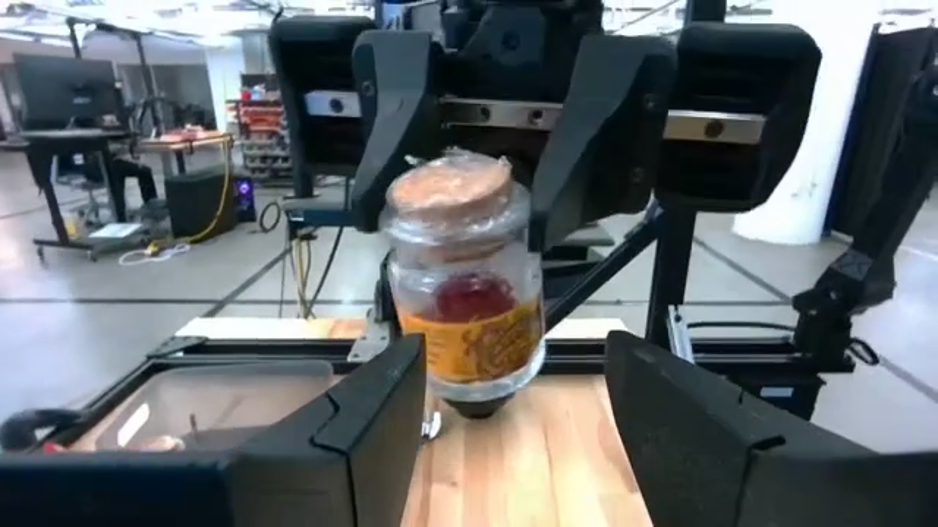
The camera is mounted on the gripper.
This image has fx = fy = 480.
- What lateral offset do the fingertips have to make up to be aligned with the jar @ <463, 270> (centimetres)?
= 1.2 to the left
- What advance is still needed to bring the fingertips level with the jar @ <463, 270> (centimetres)? Leave out the unit.
= 0.8
- you need to point at the jar @ <463, 270> - up or down in your camera picture?
= up
